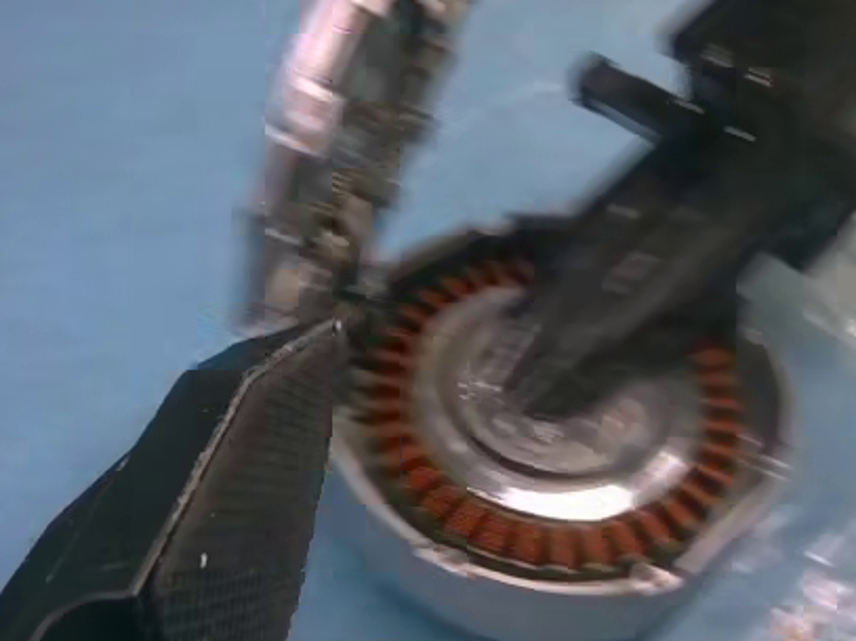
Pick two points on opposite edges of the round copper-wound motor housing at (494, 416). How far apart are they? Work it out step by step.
Actual size ≈ 7.3 cm
Edge pixels: (368, 338), (719, 554)
Apparent size = √((719 − 368)² + (554 − 338)²) = 412 px
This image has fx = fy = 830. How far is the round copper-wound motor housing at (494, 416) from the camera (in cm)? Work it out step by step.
Depth = focal length × actual size ÷ apparent size = 830 × 7.3 ÷ 412 = 14.7 cm
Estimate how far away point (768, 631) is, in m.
0.164
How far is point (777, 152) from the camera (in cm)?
15.5
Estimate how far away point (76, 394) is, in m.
0.186
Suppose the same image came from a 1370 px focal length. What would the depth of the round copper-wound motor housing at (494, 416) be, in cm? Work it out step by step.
Depth = focal length × actual size ÷ apparent size = 1370 × 7.3 ÷ 412 = 24.3 cm
